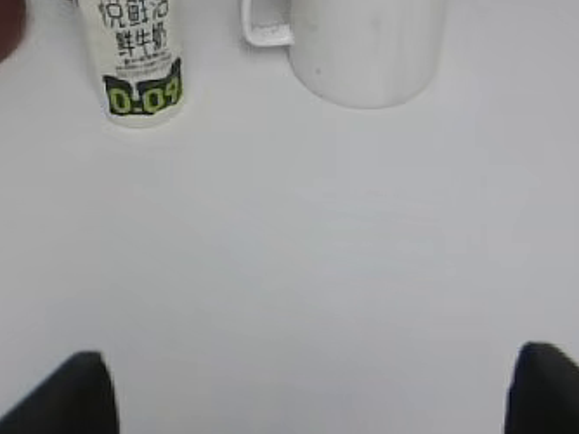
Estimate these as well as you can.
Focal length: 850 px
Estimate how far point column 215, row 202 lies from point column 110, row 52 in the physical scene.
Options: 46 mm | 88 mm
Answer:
88 mm
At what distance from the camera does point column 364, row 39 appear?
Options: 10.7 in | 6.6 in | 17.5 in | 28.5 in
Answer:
17.5 in
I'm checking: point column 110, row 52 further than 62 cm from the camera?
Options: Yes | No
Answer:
No
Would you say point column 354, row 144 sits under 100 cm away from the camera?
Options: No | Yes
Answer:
Yes
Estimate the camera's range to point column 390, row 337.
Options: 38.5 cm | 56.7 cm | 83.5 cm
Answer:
38.5 cm
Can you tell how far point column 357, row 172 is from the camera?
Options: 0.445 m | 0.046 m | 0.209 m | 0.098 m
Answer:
0.445 m
